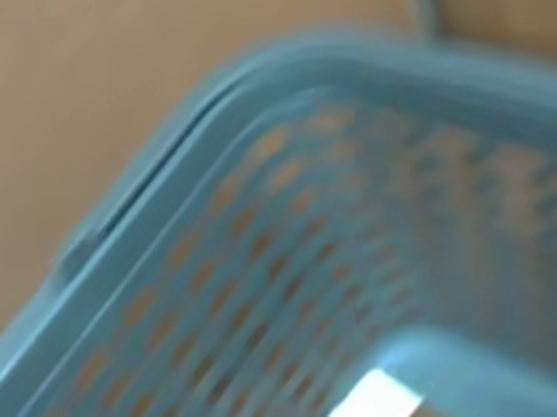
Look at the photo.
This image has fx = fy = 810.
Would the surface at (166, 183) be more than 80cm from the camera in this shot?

No

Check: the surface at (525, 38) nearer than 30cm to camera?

No

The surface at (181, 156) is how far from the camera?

41.0cm

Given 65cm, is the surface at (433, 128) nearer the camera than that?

Yes

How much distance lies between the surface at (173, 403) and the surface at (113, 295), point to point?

8.2cm

